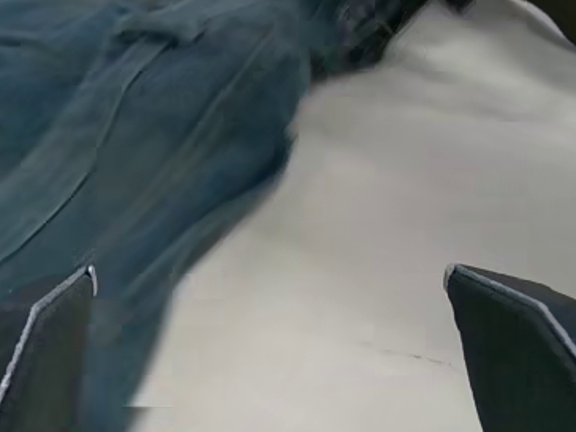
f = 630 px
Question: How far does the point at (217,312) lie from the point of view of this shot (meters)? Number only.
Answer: 0.23

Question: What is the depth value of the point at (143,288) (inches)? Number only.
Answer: 9

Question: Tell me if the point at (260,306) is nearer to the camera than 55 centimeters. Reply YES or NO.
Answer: YES

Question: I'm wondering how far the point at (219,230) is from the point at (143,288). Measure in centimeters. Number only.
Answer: 4

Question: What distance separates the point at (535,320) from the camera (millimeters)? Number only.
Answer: 76

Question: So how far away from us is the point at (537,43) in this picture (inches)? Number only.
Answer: 14

